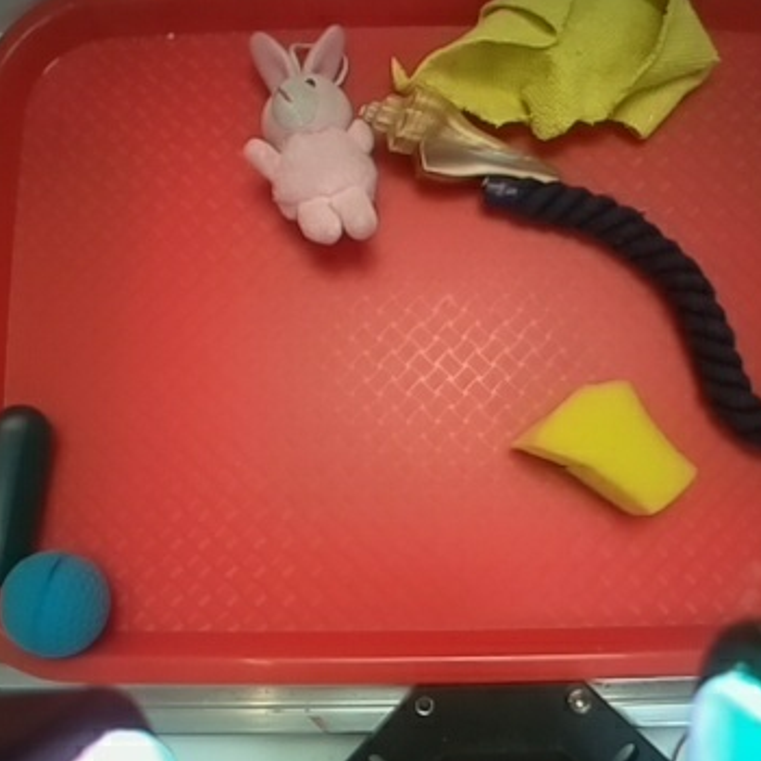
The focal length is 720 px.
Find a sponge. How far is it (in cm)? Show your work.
Position in the image: (614, 446)
Endpoints: (562, 404), (651, 514)
Size in the image = √((651 − 562)² + (514 − 404)²) = 141 px
Real size ≈ 5.3 cm
Distance = focal length × real size ÷ size in the image = 720 × 5.3 ÷ 141 = 27.1 cm
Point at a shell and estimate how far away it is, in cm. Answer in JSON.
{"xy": [455, 146], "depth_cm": 28.8}
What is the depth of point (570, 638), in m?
0.29
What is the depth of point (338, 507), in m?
0.29
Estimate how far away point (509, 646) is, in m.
0.28
